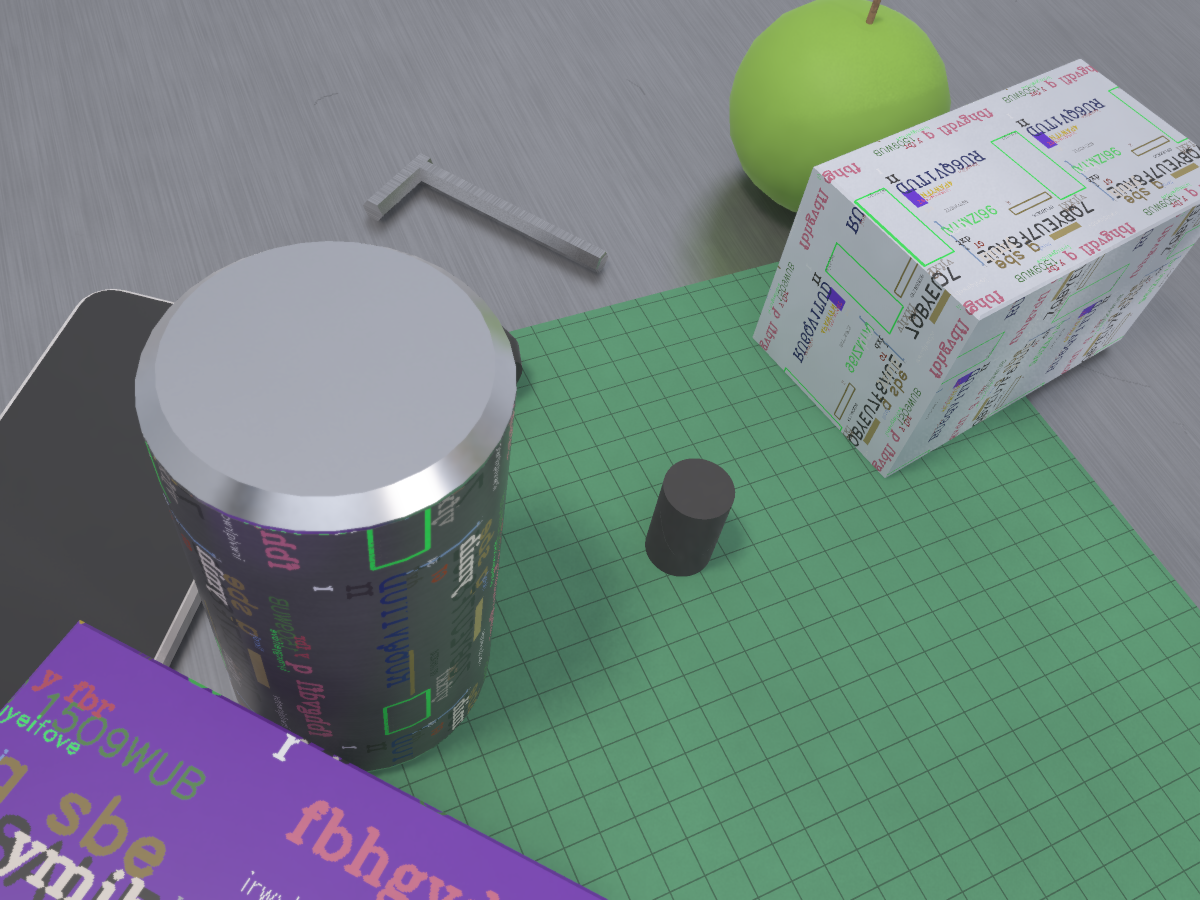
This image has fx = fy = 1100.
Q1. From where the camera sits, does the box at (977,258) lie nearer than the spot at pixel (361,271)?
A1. No.

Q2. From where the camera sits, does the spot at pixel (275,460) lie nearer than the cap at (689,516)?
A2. Yes.

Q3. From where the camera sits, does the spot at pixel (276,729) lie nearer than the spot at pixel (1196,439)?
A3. Yes.

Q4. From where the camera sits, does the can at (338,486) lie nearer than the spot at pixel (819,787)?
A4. Yes.

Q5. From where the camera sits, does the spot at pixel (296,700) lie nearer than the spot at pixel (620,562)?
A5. Yes.

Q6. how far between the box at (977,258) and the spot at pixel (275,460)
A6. Roughly 204 mm.

